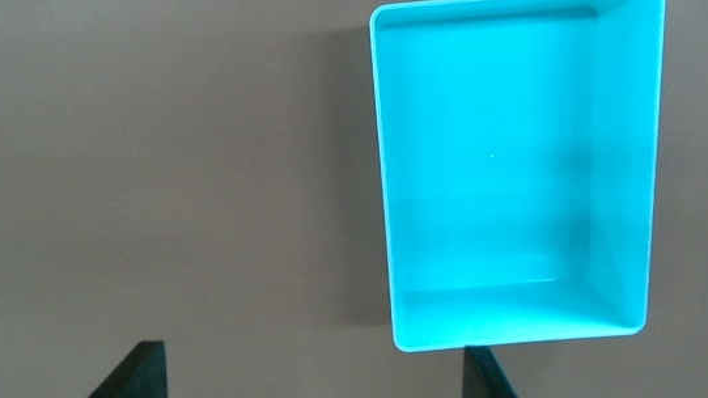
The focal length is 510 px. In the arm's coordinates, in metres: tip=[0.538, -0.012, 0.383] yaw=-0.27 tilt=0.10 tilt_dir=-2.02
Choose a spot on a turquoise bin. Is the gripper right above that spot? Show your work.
Turquoise bin: pixel (520, 98)
Spot straight below the gripper: (345, 146)
Gap right in the image ≈ 0.183 m
Gap up in the image ≈ 0.050 m
Image right, in the arm's axes = (cos(yaw), sin(yaw)) = (cos(-0.27), sin(-0.27)) = (0.964, -0.267)
Image up, in the arm's axes = (-sin(yaw), cos(yaw)) = (0.267, 0.964)
Move = gap right × image right + gap up × image up = 0.183 × (0.964, -0.267) + 0.050 × (0.267, 0.964) = (0.190, -0.001) m
Goal = tip + move = (0.538, -0.012) + (0.190, -0.001) = (0.728, -0.013) m
Distance to move = √(0.190² + (-0.001)²) = 0.190 m
Lined up (within 0.02 m)? 0.190 ≥ 0.02, so no
